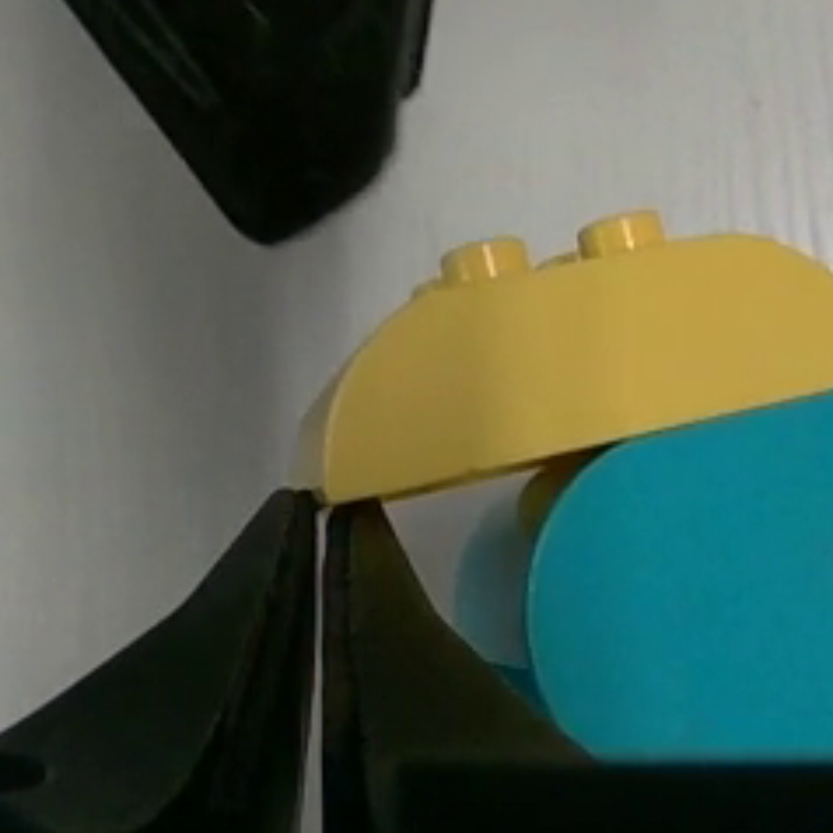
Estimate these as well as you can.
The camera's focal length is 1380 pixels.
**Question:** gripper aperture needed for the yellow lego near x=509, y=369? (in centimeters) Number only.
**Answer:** 2.0

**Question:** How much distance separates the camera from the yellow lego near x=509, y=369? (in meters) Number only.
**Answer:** 0.138

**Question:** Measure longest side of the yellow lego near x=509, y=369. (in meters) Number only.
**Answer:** 0.056

